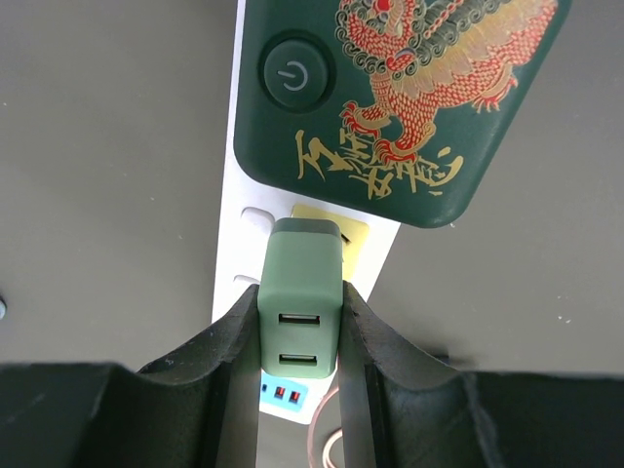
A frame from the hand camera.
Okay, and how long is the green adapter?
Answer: 0.054 metres.
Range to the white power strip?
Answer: 0.167 metres.
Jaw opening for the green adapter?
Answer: 0.026 metres.
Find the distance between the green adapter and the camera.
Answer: 0.114 metres.
